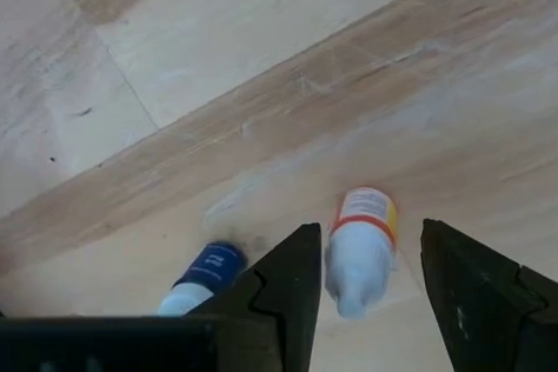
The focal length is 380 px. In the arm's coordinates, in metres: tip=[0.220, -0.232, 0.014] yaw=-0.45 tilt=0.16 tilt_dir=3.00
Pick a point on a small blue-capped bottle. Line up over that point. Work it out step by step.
Small blue-capped bottle: pixel (213, 272)
Going straight down, the gripper lands at: (368, 230)
Gap right in the picture ≈ -0.051 m
Gap up in the picture ≈ -0.023 m
Picture right, in the arm's axes = (cos(yaw), sin(yaw)) = (cos(-0.45), sin(-0.45)) = (0.900, -0.435)
Picture up, in the arm's axes = (-sin(yaw), cos(yaw)) = (0.435, 0.900)
Move = gap right · picture right + gap up · picture up = -0.051 · (0.900, -0.435) + (-0.023) · (0.435, 0.900) = (-0.056, 0.001) m
New position = tip + move = (0.220, -0.232) + (-0.056, 0.001) = (0.164, -0.231) m
Length of the move = √((-0.056)² + 0.001²) = 0.056 m
Lined up already (within 0.02 m)? 0.056 ≥ 0.02, so no
